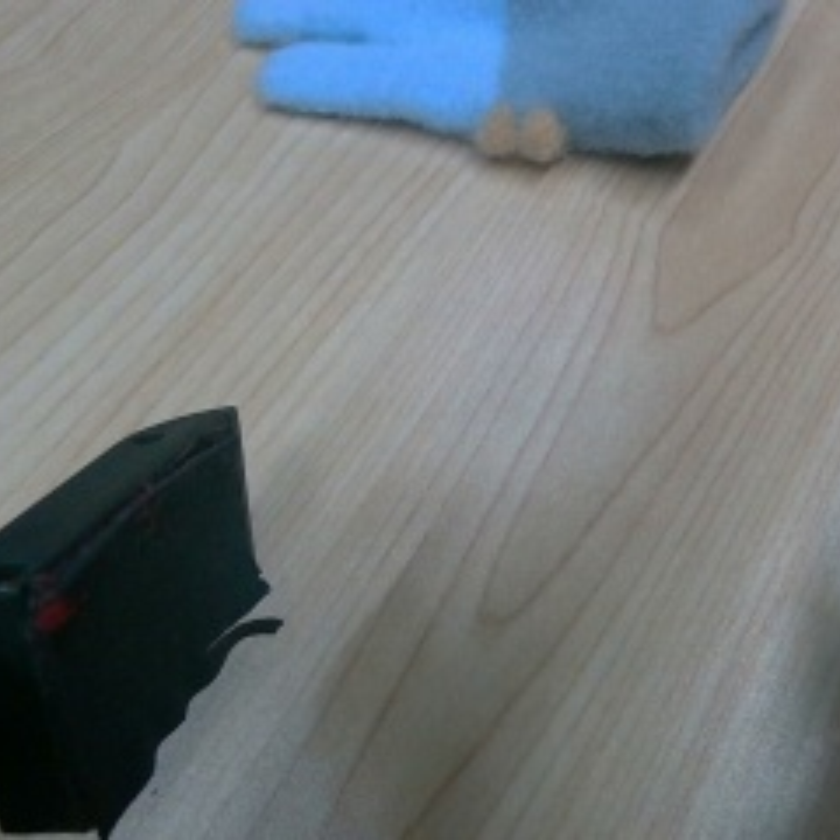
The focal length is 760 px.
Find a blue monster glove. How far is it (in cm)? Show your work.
Location: (540, 78)
Edges: (260, 80), (747, 80)
Span in pixels = 747 − 260 = 487 px
Physical span ≈ 10.8 cm
Distance = focal length × physical span ÷ span in pixels = 760 × 10.8 ÷ 487 = 16.9 cm
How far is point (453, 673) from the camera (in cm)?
10.8
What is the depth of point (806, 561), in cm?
11.2
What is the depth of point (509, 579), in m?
0.114
